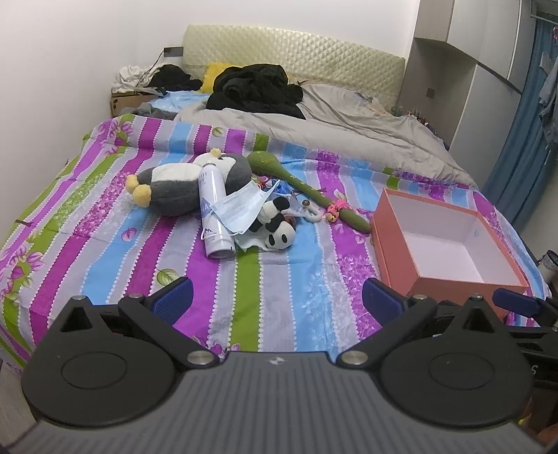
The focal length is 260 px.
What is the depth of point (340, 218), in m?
0.679
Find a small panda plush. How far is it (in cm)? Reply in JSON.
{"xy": [281, 234], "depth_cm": 53.3}
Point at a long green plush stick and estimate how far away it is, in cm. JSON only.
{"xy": [262, 163], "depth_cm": 79.3}
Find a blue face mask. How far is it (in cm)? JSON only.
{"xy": [239, 209], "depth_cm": 55.6}
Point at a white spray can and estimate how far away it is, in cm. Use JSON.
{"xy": [219, 243], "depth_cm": 49.3}
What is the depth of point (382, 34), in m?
1.674
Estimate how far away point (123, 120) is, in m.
0.820
